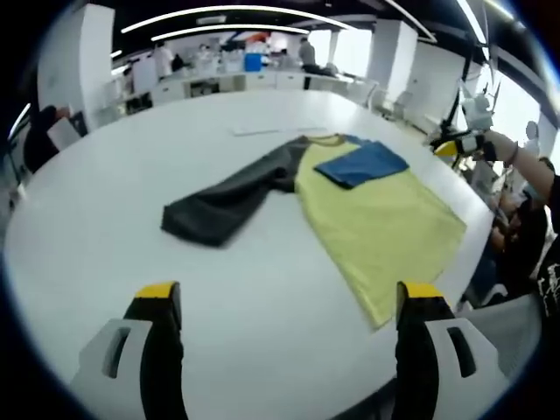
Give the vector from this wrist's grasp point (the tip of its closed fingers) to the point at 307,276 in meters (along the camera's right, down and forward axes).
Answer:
(0.027, 0.033, 0.086)

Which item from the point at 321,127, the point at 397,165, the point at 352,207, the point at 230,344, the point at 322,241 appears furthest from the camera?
the point at 321,127

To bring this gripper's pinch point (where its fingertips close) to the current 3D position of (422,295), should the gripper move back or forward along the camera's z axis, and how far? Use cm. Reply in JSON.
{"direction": "back", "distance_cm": 5.1}

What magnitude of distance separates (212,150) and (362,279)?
0.395m

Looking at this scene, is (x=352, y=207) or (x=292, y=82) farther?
(x=292, y=82)

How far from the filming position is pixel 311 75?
6.970 ft

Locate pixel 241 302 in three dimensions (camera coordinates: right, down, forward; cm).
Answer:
(-4.9, 10.5, 17.9)

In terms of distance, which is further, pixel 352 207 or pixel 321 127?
pixel 321 127

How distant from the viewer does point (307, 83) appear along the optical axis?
3.252m

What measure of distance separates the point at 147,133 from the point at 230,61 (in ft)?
6.327

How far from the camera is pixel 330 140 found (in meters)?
0.471

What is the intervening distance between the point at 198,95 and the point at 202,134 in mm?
4131

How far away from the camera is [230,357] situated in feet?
0.435

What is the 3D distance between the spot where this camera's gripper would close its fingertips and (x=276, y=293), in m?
0.082

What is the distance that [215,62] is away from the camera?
1548 millimetres

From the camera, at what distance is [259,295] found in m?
0.188

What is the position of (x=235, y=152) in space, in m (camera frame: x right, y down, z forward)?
(-0.113, -0.117, 0.388)

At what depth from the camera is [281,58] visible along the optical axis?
3.479 m

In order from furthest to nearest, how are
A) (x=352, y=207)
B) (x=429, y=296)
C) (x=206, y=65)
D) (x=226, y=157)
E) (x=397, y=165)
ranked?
(x=206, y=65) → (x=397, y=165) → (x=226, y=157) → (x=352, y=207) → (x=429, y=296)

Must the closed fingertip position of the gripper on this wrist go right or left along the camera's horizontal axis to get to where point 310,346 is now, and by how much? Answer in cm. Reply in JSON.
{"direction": "right", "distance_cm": 2.6}

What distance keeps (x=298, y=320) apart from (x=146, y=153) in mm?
506

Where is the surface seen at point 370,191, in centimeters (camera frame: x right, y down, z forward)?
(16.2, -2.8, 33.6)

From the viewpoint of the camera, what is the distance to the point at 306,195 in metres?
0.301

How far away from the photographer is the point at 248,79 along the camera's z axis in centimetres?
181.3

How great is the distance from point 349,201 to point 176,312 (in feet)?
0.963

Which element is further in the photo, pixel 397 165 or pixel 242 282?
pixel 397 165

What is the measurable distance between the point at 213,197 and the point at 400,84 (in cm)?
475.8
